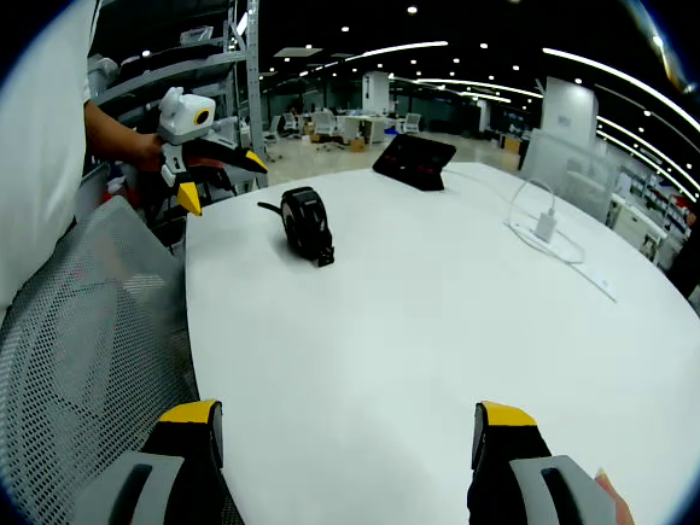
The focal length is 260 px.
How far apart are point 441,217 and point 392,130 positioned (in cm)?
481.6

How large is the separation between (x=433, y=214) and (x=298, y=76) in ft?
20.274

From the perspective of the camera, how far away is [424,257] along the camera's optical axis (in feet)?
1.139

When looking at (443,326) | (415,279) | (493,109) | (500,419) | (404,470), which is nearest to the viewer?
(500,419)

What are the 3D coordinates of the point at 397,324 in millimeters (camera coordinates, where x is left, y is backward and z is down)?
(-48, -249, 62)

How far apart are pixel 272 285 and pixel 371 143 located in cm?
445.1

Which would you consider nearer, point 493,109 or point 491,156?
point 491,156

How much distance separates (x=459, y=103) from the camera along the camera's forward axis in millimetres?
4800

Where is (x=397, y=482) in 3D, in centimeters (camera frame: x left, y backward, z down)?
(-3.3, -12.5, 14.9)

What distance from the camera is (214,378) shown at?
0.623 feet

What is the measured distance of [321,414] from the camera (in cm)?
17.1

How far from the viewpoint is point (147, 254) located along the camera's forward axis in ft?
0.915

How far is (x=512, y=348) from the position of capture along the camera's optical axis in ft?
0.707

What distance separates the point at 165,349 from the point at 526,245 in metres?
0.572

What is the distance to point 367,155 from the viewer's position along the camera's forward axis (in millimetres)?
3877

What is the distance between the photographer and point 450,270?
32.2 cm

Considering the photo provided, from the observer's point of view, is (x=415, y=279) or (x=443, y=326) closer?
(x=443, y=326)
